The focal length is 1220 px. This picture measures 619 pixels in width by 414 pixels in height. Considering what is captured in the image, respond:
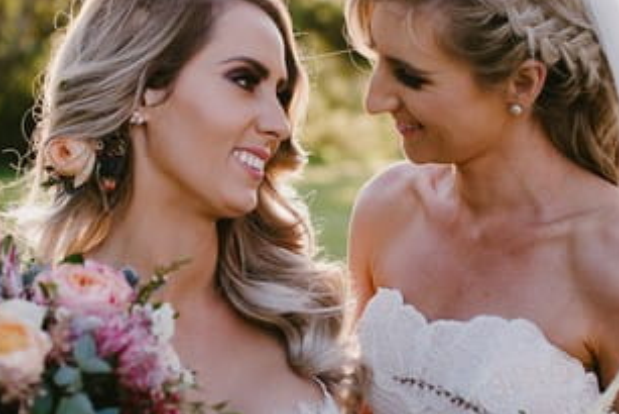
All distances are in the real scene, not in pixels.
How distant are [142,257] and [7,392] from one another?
152 centimetres

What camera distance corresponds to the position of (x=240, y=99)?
3432 millimetres

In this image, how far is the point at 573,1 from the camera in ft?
12.0

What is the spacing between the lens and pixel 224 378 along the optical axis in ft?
11.5

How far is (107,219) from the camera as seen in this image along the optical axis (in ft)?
12.1

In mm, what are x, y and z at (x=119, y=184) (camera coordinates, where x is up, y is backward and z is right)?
(67, -3685, -576)

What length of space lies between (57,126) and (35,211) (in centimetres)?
33

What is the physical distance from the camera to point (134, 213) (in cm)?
365

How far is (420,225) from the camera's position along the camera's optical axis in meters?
4.17

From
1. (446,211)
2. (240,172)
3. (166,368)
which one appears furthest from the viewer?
(446,211)

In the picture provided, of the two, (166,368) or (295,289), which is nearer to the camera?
(166,368)

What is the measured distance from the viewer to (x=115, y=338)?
7.21ft

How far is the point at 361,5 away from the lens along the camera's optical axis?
3745mm

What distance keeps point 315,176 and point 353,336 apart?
2942 cm

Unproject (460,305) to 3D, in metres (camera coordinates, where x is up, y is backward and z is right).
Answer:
(-0.31, -3.82, 0.47)

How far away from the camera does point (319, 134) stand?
139 feet

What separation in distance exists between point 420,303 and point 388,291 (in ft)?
0.36

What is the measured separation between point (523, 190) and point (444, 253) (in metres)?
0.36

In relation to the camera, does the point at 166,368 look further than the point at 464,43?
No

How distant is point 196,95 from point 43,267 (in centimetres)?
113

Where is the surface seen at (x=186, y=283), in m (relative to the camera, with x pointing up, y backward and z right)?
(-0.23, -3.66, -0.37)

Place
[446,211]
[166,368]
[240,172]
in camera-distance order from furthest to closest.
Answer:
[446,211], [240,172], [166,368]
